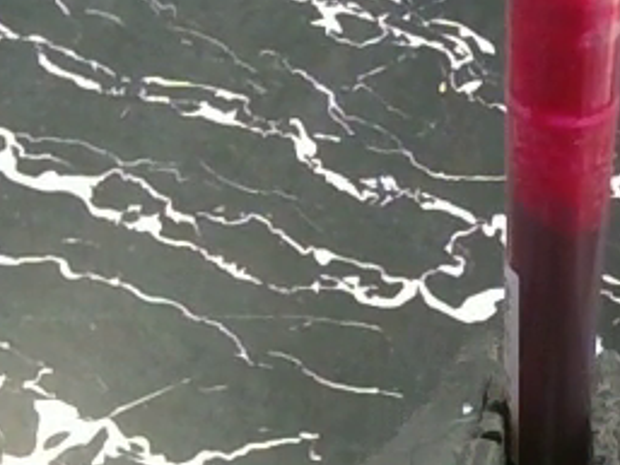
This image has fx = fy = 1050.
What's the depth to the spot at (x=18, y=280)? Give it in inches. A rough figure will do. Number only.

16

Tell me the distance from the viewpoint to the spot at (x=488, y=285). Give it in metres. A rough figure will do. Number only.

0.46

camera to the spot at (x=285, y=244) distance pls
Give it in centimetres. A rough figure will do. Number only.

44

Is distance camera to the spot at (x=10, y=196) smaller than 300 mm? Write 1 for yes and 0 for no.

0

